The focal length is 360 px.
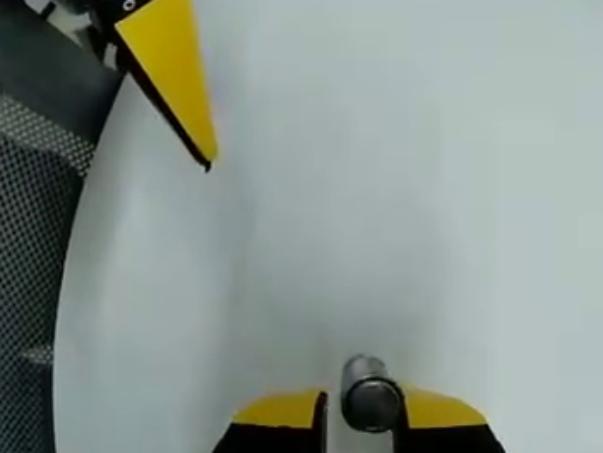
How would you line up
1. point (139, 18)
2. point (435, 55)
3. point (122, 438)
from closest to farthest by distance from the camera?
point (139, 18) < point (122, 438) < point (435, 55)

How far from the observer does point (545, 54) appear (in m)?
0.162

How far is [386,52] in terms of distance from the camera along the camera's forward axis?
0.171 meters

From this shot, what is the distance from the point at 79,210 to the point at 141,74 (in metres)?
0.118

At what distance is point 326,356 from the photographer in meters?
0.131

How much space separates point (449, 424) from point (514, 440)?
69 mm

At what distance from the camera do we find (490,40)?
0.550ft

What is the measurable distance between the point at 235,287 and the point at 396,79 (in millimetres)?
122

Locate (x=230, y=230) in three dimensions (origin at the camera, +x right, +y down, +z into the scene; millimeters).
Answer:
(-30, 2, 151)

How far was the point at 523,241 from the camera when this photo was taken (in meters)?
0.133

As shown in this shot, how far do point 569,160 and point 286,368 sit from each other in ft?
0.534

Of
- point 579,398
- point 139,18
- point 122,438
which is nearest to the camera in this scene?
point 139,18

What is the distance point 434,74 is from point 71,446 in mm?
264

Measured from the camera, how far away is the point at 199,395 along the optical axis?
0.431 ft

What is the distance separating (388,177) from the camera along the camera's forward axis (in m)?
0.149

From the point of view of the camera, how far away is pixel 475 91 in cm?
15.8

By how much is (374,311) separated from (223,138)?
0.103m

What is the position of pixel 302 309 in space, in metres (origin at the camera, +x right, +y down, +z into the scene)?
(0.000, 0.032, 0.137)

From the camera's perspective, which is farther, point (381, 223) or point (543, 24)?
point (543, 24)

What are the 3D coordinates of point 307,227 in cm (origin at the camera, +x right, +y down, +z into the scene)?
(0.2, 0.0, 14.7)

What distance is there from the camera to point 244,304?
14.1 cm

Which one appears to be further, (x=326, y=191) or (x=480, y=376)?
(x=326, y=191)

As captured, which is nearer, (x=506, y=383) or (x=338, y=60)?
(x=506, y=383)
